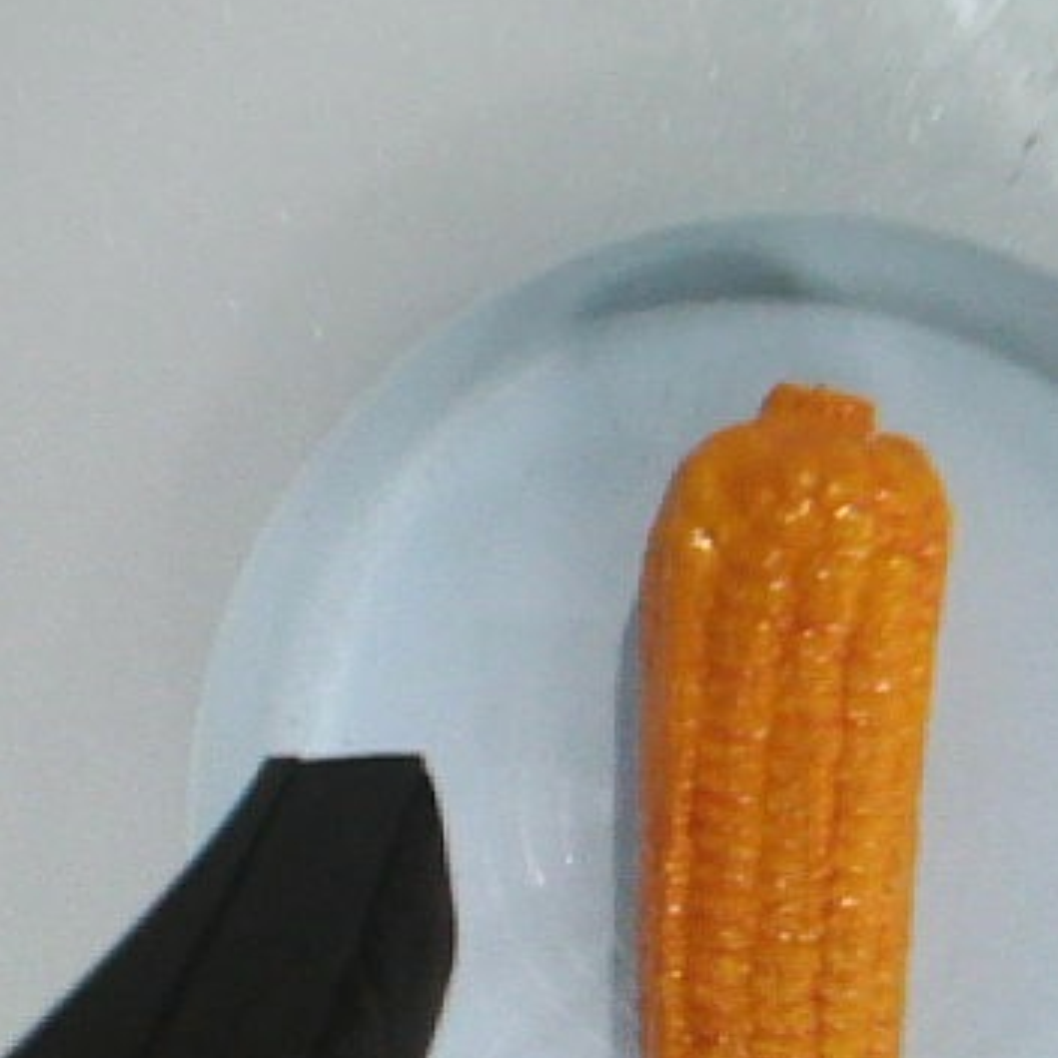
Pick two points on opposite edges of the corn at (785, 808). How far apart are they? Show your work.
Actual span: about 3.9 cm
Edge pixels: (643, 795), (915, 820)
Span in the image = sqrt((915 - 643)^2 + (820 - 795)^2) = 273 px
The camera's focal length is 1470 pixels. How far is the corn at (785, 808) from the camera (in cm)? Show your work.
Depth = focal length * actual span / span in the image = 1470 * 3.9 / 273 = 21.0 cm
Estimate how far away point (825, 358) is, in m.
0.246
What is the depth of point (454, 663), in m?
0.243
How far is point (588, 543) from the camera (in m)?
0.244
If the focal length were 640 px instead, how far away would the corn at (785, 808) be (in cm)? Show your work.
Depth = focal length * actual span / span in the image = 640 * 3.9 / 273 = 9.1 cm
